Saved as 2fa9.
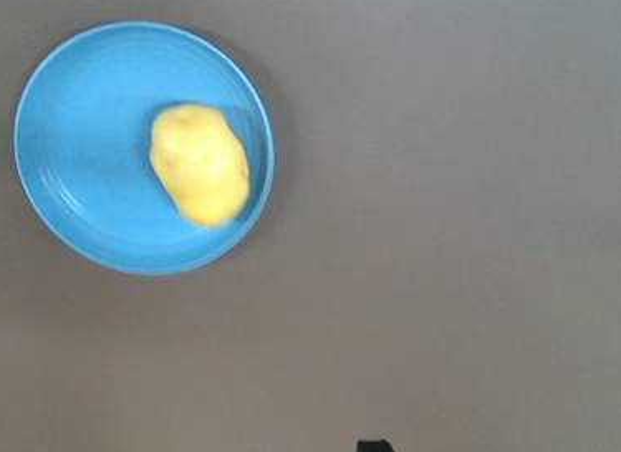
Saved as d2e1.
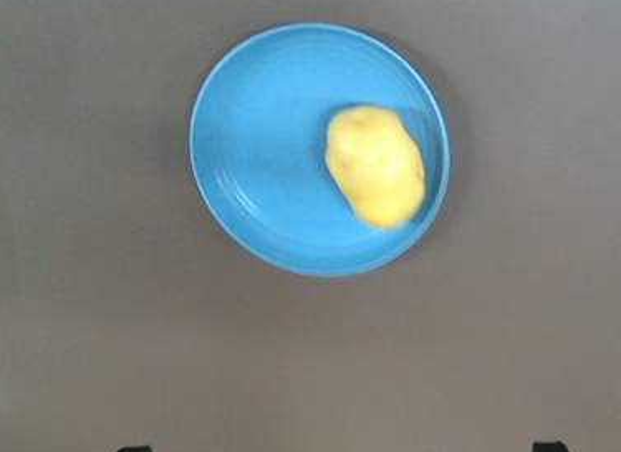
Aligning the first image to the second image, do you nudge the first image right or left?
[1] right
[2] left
1
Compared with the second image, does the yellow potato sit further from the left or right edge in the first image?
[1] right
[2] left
1
